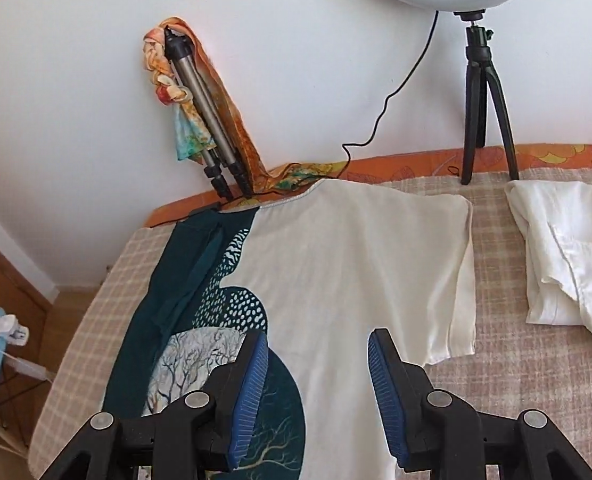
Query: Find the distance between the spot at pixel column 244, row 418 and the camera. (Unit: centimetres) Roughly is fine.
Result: 7 centimetres
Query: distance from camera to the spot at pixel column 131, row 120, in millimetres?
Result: 570 millimetres
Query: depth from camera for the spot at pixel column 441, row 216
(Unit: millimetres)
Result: 350 millimetres
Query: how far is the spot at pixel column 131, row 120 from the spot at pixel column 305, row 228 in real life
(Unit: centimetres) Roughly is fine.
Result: 43 centimetres
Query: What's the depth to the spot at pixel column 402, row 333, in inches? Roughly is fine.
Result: 11 inches
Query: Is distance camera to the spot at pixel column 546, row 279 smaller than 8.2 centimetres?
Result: no
